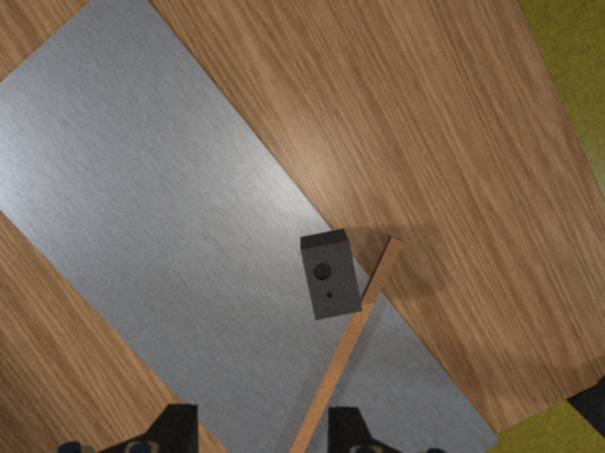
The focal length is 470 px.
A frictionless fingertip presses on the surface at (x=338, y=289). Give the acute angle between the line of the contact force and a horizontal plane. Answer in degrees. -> About 90 deg
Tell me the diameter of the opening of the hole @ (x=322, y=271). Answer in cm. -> About 1.5 cm
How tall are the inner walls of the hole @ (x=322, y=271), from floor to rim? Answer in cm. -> About 0.9 cm
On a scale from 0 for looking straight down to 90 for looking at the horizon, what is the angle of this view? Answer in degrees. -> About 12 deg
